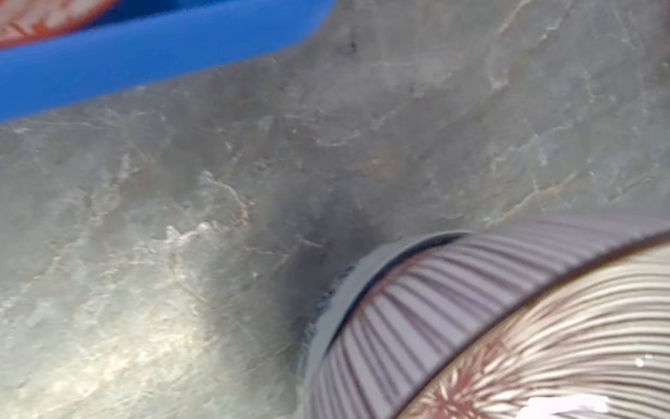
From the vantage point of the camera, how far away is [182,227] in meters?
0.224

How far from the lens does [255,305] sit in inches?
9.70

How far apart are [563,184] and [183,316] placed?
0.722ft

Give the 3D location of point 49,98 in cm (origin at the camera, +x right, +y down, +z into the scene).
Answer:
(-5.7, -2.1, 10.6)

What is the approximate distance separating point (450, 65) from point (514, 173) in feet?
0.227

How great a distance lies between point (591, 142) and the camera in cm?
33.7

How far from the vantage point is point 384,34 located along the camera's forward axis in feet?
0.842

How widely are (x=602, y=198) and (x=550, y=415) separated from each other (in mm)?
244

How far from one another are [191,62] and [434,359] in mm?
80

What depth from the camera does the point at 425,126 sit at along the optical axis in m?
0.277

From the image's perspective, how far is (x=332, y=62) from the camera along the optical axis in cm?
24.6

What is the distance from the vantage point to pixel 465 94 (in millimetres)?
285

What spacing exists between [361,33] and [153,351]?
0.155 metres

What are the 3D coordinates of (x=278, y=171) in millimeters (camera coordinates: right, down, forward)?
(-26, -15, 242)

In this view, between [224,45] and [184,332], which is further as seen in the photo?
[184,332]

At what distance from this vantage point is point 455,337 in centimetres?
7.1

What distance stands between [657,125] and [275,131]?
0.249 metres

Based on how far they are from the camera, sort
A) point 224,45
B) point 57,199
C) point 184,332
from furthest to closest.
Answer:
point 184,332
point 57,199
point 224,45

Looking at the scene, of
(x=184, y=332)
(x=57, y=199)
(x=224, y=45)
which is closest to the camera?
(x=224, y=45)

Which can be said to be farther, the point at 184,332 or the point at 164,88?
the point at 184,332

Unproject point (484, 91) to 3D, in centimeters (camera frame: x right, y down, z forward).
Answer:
(7.1, -5.5, 29.1)

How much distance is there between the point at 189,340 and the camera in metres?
0.234
